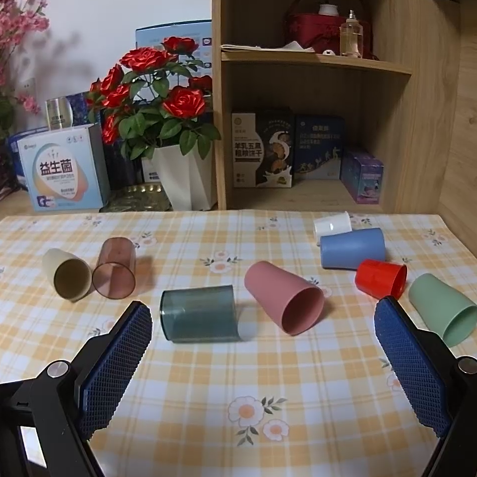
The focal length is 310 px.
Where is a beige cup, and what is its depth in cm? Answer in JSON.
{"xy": [64, 270], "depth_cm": 42.8}
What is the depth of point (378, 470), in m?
0.213
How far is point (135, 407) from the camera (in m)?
0.278
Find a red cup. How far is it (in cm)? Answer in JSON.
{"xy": [377, 279], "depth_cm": 42.3}
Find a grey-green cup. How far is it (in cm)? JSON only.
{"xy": [200, 314], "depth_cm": 34.6}
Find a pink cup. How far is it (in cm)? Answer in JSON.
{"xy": [289, 298], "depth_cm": 35.7}
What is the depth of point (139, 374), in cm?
31.9
